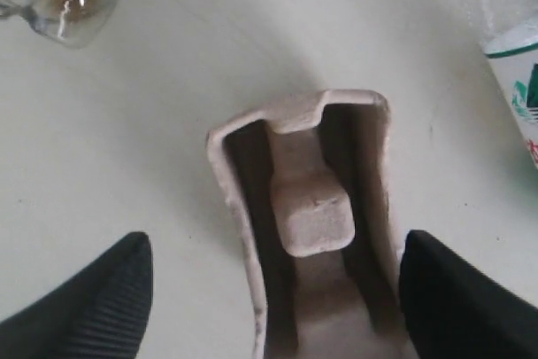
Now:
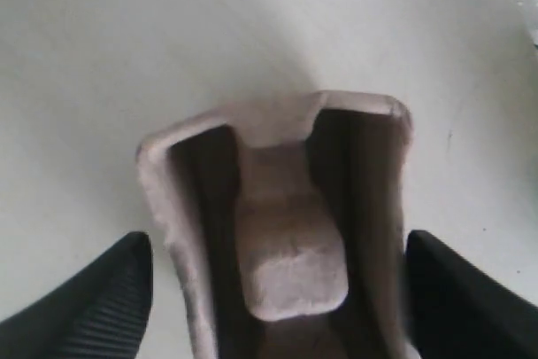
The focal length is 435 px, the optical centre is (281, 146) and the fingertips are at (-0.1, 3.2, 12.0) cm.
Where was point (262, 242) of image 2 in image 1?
[291, 199]
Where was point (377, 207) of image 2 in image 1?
[373, 174]
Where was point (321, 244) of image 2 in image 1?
[333, 198]
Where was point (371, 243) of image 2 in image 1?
[372, 204]
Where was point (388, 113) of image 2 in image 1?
[372, 103]
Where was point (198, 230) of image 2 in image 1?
[244, 199]
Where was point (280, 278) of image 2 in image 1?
[305, 224]
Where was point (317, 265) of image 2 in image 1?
[331, 213]
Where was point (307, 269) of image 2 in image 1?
[324, 216]
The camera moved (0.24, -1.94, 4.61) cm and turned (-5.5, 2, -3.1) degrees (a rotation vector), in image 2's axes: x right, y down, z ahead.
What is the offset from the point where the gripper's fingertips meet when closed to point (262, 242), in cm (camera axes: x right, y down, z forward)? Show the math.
In image 1: (291, 199)
Lens distortion: small
Corrected for the turn = (291, 199) rotated by (5.5, -2, 3.1) degrees = (274, 157)
Shift in y = 157 − 242 = -85 px
Pixels from centre = 157 − 146 = 11 px
Depth = (focal length × move down − pixels from centre × move ahead) ÷ shift = (435 × (-1.94) − 11 × 4.61) ÷ (-85) = (-843.9 − 50.71) ÷ (-85) = -894.61 ÷ (-85) = 10.5 cm
Right of the camera = (x − centre x) × depth ÷ focal length = (262 − 281) × 10.5 ÷ 435 = -0.5 cm
Down from the camera = (y − centre y) × depth ÷ focal length = (242 − 146) × 10.5 ÷ 435 = 2.3 cm
Offset = (right, down, depth) − fingertips = (-0.5, 2.3, 10.5) − (-0.1, 3.2, 12.0) = (-0.4, -0.9, -1.5) cm
Would closing now pinch that exact spot? maybe
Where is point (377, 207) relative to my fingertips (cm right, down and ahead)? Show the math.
In image 1: (373, 174)
Lens distortion: small
Corrected for the turn = (373, 174) rotated by (5.5, -2, 3.1) degrees = (357, 137)
Shift in y = 137 − 207 = -70 px
Pixels from centre = 137 − 146 = -9 px
Depth = (focal length × move down − pixels from centre × move ahead) ÷ shift = (435 × (-1.94) − (-9) × 4.61) ÷ (-70) = (-843.9 − (-41.49)) ÷ (-70) = -802.41 ÷ (-70) = 11.5 cm
Right of the camera = (x − centre x) × depth ÷ focal length = (377 − 281) × 11.5 ÷ 435 = 2.5 cm
Down from the camera = (y − centre y) × depth ÷ focal length = (207 − 146) × 11.5 ÷ 435 = 1.6 cm
Offset = (right, down, depth) − fingertips = (2.5, 1.6, 11.5) − (-0.1, 3.2, 12.0) = (2.6, -1.6, -0.5) cm
Would closing now pinch that exact spot? maybe
